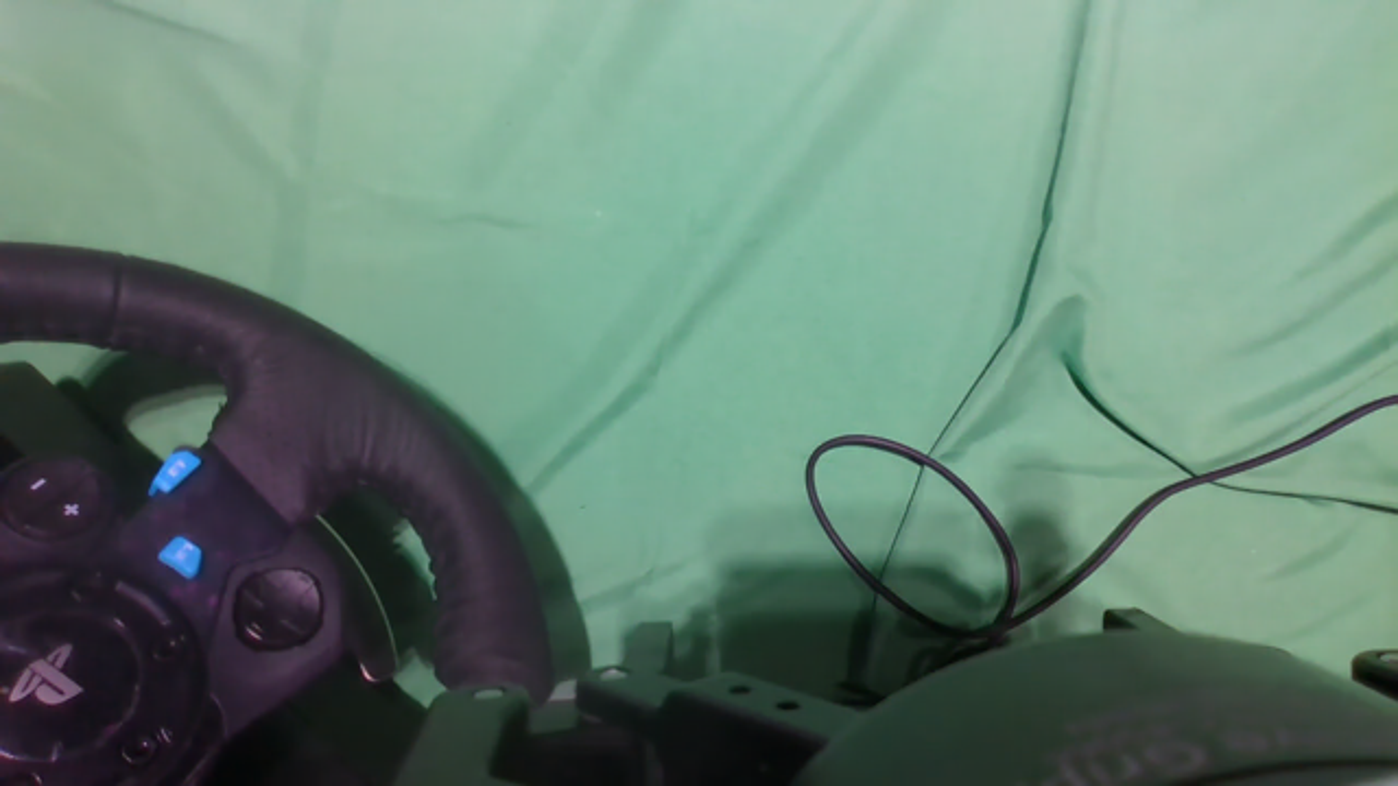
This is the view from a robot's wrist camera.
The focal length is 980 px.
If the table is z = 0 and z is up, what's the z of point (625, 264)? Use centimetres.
about 0.0cm
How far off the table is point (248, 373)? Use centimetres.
about 9.6cm
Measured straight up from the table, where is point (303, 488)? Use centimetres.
about 10.3cm
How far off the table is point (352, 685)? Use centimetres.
about 8.0cm
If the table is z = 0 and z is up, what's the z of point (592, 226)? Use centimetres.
about 0.0cm
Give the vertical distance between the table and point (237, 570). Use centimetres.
about 12.2cm
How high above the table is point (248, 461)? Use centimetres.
about 10.7cm
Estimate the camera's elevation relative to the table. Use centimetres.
about 42.1cm
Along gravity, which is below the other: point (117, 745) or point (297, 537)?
point (297, 537)
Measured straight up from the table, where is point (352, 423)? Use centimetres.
about 9.0cm
